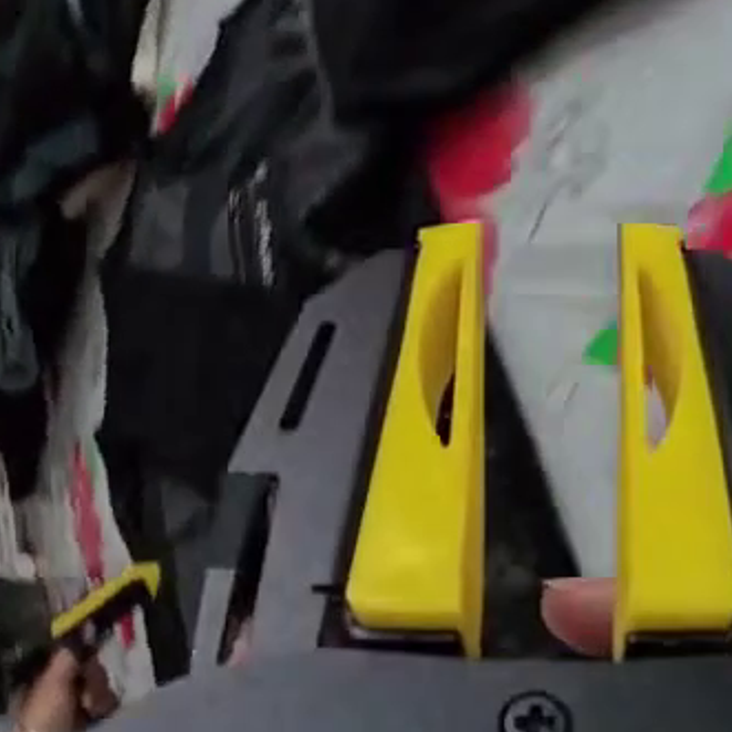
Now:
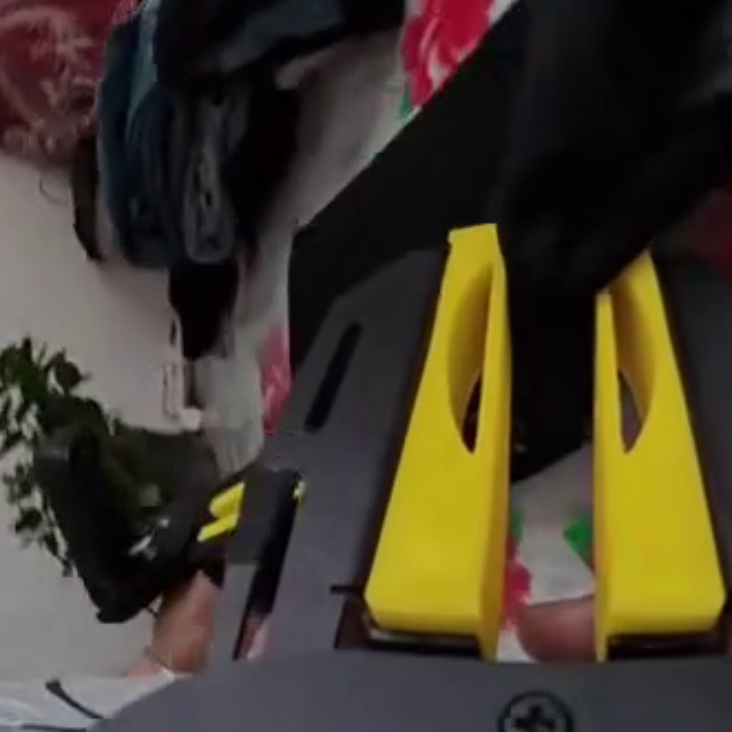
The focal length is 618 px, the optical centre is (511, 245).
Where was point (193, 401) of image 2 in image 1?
[25, 548]
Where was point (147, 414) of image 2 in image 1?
out of view
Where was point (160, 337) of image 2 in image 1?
out of view
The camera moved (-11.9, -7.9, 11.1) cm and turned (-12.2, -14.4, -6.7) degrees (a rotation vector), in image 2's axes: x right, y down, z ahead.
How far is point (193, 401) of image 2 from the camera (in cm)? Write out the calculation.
Match in image 1: (25, 548)
Lens distortion: too large to triangulate
Depth by eye: about 136.0 cm
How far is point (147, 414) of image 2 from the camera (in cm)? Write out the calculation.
Match in image 1: out of view, so can't triangulate
Depth by eye: about 134.5 cm
